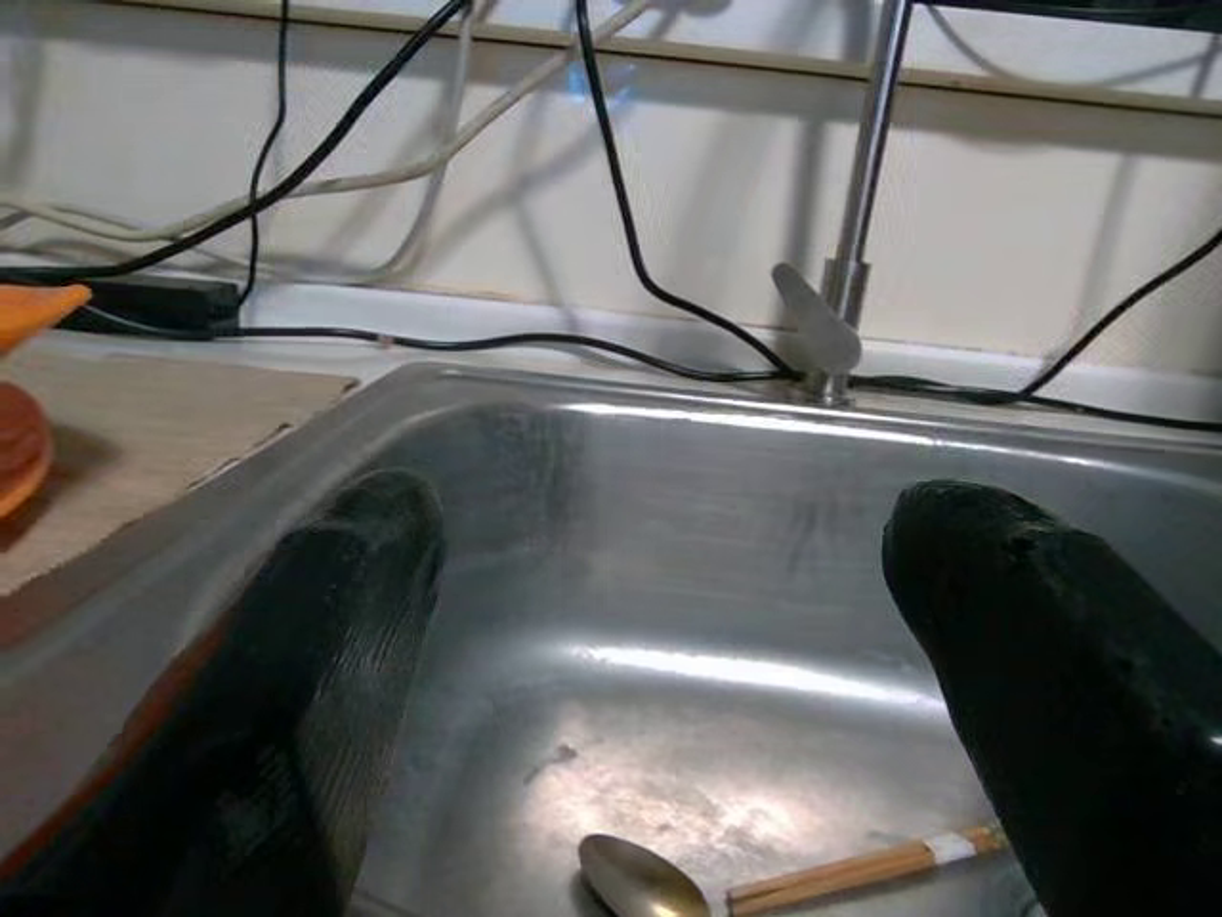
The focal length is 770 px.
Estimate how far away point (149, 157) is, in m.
0.521
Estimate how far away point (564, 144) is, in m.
0.518
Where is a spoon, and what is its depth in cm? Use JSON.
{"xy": [640, 879], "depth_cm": 33.4}
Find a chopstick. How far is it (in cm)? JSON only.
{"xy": [860, 868], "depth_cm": 37.3}
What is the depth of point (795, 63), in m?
0.483
